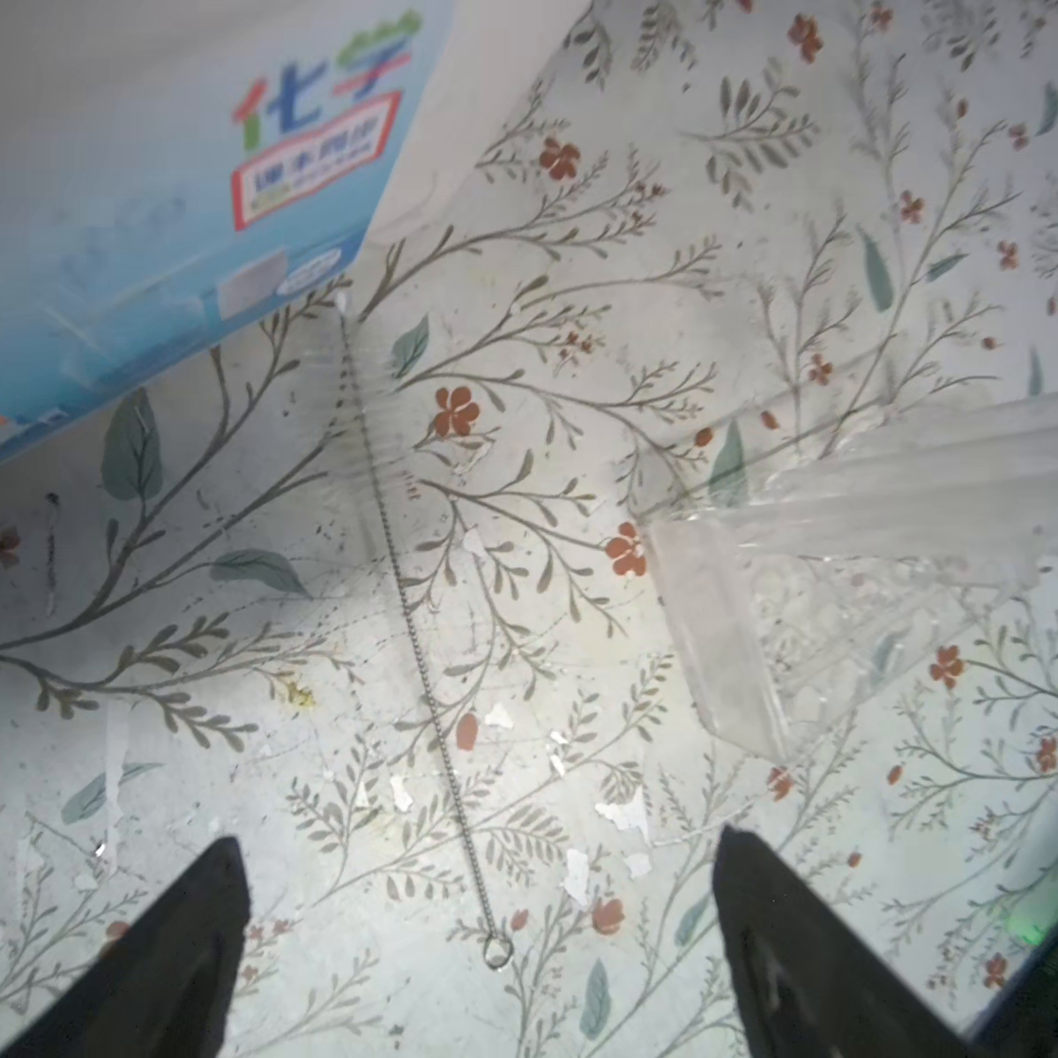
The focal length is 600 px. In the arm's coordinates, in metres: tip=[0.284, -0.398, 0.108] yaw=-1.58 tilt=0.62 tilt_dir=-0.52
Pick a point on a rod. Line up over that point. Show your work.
Rod: at (413, 622)
Going straight down, the gripper lands at: (378, 732)
Error right in the picture ≈ 0.011 m
Error up in the picture ≈ 0.030 m
Picture right, in the arm's axes = (cos(yaw), sin(yaw)) = (cos(-1.58), sin(-1.58)) = (-0.009, -1.000)
Picture up, in the arm's axes = (-sin(yaw), cos(yaw)) = (1.000, -0.009)
Move = error right × picture right + error up × picture up = 0.011 × (-0.009, -1.000) + 0.030 × (1.000, -0.009) = (0.030, -0.011) m
Goal = tip + move = (0.284, -0.398) + (0.030, -0.011) = (0.314, -0.409) m
Distance to move = √(0.030² + (-0.011)²) = 0.032 m
Lined up to begin with (within 0.02 m)? 0.032 ≥ 0.02, so no
